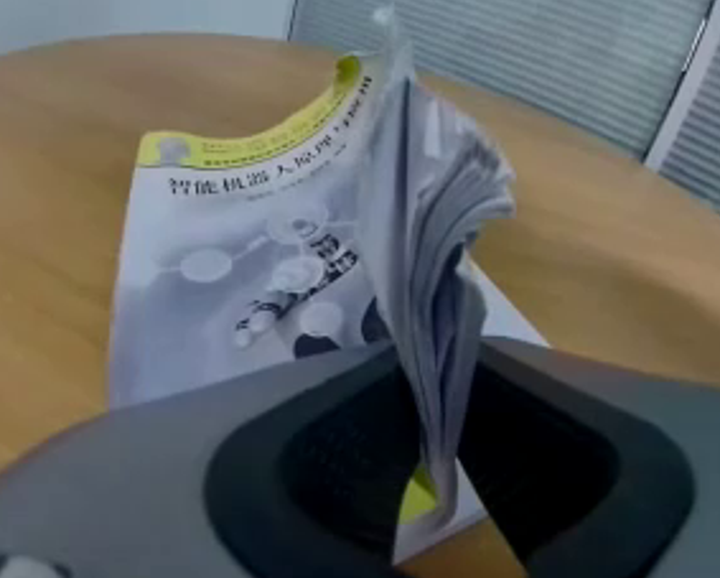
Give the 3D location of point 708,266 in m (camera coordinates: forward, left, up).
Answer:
(0.303, -0.347, -0.003)

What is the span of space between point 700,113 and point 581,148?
0.280 meters

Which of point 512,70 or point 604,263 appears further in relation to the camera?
point 512,70

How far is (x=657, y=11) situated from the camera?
0.440 metres

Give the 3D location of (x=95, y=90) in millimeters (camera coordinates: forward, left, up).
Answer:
(305, 260, 165)

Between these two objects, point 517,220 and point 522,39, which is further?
point 522,39

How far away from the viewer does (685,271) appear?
29.0cm

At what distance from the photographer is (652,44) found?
480mm

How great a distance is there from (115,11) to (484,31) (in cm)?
104.5

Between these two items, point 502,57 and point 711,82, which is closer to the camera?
point 711,82

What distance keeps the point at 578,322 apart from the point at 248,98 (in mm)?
367

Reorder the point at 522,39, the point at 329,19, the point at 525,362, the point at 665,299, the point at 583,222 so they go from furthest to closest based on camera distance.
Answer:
the point at 329,19
the point at 522,39
the point at 583,222
the point at 665,299
the point at 525,362

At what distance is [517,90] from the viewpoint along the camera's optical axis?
2.278 feet

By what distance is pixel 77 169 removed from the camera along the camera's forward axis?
0.228 meters

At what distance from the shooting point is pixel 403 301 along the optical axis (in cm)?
9.6

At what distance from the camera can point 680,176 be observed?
1.848ft

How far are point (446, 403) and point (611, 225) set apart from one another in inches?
12.92

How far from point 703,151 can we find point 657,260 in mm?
477

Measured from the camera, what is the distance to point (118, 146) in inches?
10.08

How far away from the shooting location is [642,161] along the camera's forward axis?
23.53 inches

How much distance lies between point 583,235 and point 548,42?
0.567 meters

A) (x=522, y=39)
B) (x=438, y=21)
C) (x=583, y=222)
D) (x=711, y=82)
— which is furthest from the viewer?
(x=438, y=21)

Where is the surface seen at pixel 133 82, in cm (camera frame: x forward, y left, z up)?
(33.5, 24.1, 19.0)
